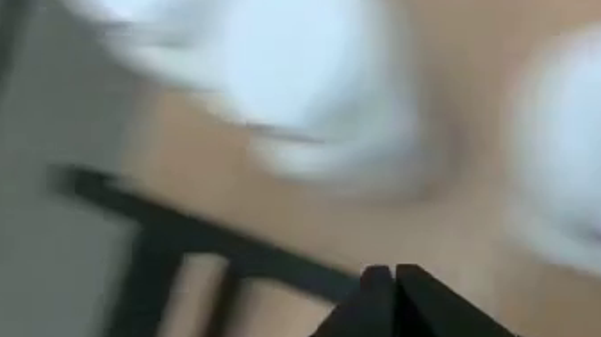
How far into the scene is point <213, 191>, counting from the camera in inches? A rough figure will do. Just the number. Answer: 9
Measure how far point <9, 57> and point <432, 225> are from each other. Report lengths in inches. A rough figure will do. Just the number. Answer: 67
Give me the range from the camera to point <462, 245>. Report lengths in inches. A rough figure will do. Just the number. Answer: 8
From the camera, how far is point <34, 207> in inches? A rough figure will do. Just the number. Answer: 60
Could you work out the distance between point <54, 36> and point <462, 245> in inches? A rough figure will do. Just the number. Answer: 63
